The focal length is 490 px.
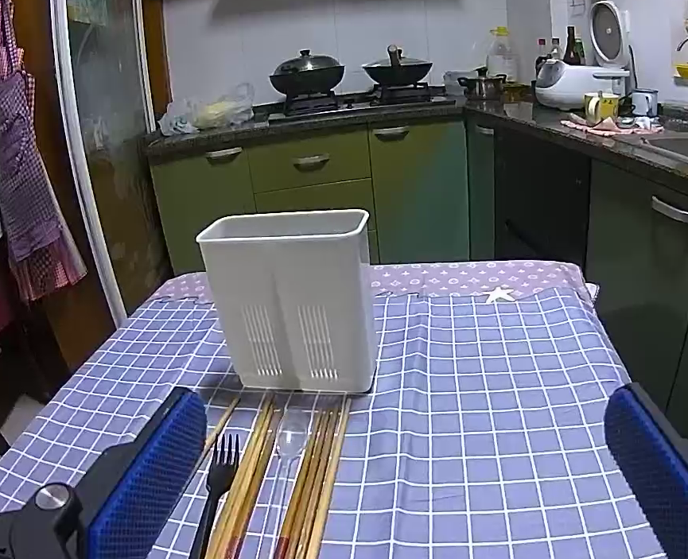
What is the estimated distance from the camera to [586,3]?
5.285 feet

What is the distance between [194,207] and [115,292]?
612mm

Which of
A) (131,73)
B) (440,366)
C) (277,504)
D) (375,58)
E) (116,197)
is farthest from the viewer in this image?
(375,58)

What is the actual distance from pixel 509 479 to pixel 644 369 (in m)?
0.83

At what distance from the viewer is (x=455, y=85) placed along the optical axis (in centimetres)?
217.8

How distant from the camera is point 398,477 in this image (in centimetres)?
34.6

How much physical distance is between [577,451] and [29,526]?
373mm

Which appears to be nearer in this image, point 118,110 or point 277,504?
point 277,504

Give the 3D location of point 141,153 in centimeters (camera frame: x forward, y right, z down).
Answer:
(180.3, -82.3, -49.3)

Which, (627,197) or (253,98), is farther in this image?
(253,98)

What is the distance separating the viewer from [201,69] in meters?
2.14

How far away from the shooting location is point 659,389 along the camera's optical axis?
0.90 m

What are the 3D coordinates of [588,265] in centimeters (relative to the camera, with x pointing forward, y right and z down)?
(115.2, 62.6, -3.1)

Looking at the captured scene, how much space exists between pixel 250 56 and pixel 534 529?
7.570 ft

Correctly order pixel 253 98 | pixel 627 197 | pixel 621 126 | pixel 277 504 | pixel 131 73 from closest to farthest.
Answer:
pixel 277 504 → pixel 627 197 → pixel 621 126 → pixel 131 73 → pixel 253 98

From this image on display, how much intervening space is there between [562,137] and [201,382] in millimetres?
1066

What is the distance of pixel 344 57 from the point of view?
2199 mm

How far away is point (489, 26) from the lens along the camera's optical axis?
219.7 centimetres

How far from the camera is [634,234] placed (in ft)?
3.02

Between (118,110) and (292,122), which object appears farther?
(292,122)

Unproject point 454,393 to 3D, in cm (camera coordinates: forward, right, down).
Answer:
(42.9, 9.9, 10.4)

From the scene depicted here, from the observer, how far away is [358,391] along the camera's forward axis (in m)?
0.45

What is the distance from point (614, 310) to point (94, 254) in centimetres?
142.2
